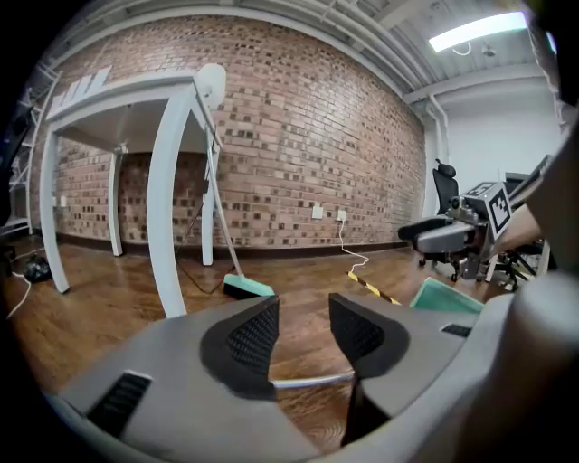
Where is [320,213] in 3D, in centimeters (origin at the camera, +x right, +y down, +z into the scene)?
(20.2, -12.3, 104.4)

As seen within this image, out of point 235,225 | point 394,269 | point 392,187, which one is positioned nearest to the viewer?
point 235,225

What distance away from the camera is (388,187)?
4.278ft

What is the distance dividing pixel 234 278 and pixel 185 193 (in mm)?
601

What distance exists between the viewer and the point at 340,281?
752 mm

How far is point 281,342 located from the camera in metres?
0.344

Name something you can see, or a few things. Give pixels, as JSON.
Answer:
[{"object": "handle", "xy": [311, 381]}]

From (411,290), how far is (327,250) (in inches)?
26.90

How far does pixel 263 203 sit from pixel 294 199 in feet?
0.716

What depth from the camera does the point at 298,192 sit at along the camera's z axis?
94.3 cm

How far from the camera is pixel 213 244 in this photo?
79.4 cm

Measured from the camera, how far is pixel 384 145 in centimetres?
117.4

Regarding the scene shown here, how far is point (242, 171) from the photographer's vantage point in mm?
777

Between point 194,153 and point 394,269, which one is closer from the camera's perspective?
point 194,153

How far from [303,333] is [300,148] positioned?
1044mm

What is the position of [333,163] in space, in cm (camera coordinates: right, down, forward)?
(30.7, -52.8, 100.0)

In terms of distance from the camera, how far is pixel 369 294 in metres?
0.629

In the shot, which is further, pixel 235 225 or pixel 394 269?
pixel 394 269
